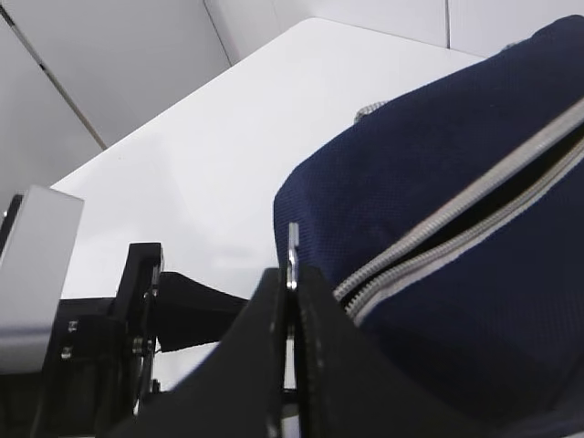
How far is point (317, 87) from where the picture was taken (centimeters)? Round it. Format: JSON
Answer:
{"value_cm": 69}
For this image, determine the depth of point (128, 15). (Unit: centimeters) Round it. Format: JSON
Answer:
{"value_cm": 102}
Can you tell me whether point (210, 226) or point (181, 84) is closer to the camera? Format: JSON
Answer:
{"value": "point (210, 226)"}
